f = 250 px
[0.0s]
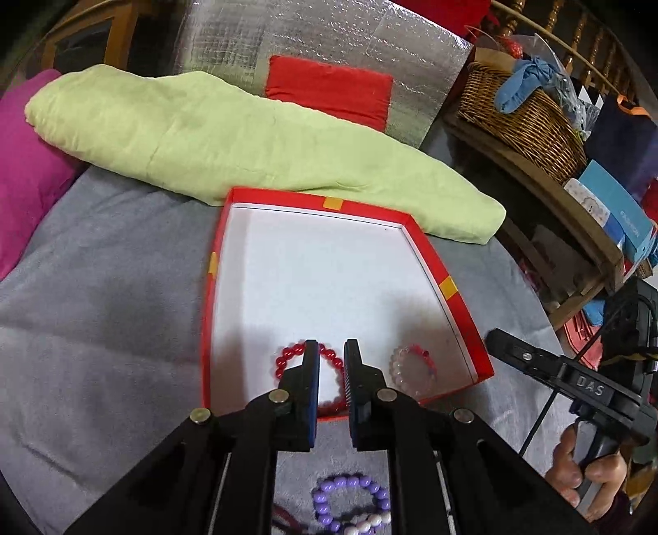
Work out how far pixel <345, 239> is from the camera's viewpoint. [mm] 313 millimeters.
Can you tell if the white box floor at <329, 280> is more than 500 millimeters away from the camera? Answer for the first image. No.
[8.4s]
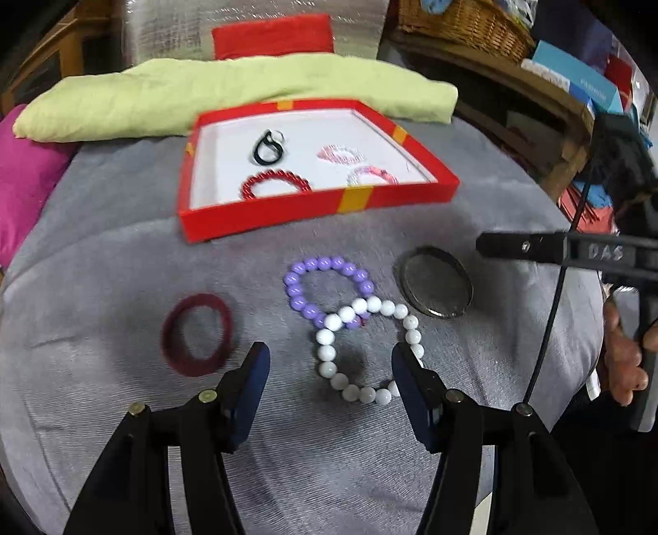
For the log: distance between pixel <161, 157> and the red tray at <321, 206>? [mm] 251 millimeters.
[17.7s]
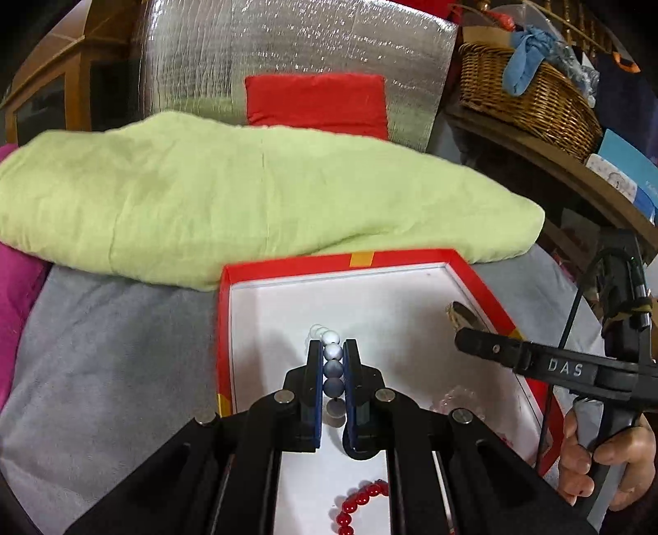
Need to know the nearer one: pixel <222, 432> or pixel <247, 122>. Pixel <222, 432>.
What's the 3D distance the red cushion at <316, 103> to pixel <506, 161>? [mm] 740 millimeters.
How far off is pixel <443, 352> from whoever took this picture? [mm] 204 millimeters.
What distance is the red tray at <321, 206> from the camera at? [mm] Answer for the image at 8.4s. 192 millimeters.
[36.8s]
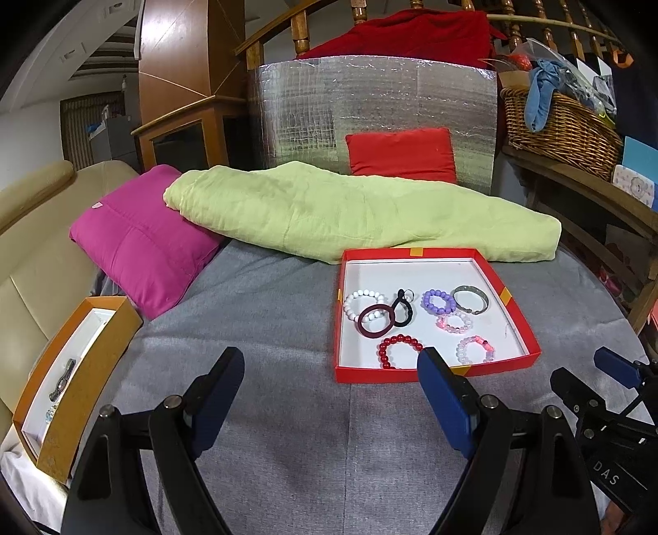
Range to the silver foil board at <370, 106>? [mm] 787 millimeters.
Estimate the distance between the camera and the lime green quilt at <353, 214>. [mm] 464 millimeters.
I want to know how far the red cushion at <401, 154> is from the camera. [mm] 812 millimeters.
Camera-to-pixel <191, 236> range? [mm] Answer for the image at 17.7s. 187 millimeters.
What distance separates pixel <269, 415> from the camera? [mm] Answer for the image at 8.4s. 118 millimeters.
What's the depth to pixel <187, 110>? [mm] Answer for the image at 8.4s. 262 millimeters.
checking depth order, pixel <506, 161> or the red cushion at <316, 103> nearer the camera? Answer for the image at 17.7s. The red cushion at <316, 103>.
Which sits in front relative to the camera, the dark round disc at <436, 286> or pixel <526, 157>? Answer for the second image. The dark round disc at <436, 286>.
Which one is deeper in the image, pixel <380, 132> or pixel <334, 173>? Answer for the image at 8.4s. Pixel <380, 132>.
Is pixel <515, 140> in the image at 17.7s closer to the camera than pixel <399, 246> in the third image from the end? No.
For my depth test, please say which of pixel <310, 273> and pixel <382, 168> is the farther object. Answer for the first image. Pixel <382, 168>.
